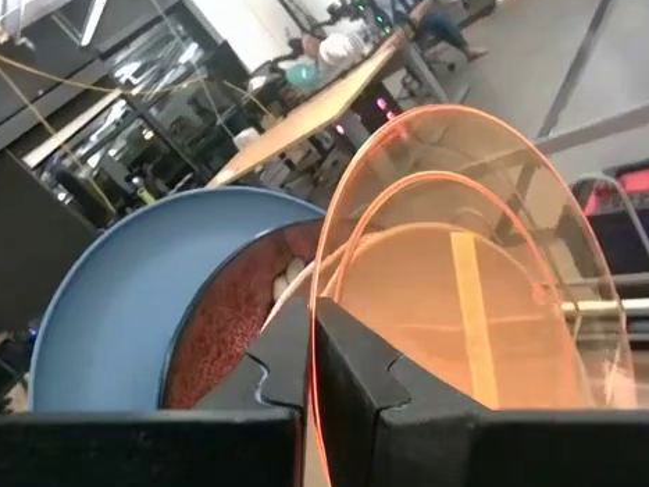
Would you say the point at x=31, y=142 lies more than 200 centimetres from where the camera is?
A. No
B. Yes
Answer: B
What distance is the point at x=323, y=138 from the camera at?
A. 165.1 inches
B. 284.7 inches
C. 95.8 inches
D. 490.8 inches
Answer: A
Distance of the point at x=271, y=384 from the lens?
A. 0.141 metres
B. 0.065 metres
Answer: B
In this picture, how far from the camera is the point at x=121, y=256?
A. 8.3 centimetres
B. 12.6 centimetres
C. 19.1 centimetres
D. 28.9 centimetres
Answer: D
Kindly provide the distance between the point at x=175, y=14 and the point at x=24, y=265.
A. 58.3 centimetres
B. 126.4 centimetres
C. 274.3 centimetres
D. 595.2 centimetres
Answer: C
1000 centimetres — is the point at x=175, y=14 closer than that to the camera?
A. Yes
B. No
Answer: A
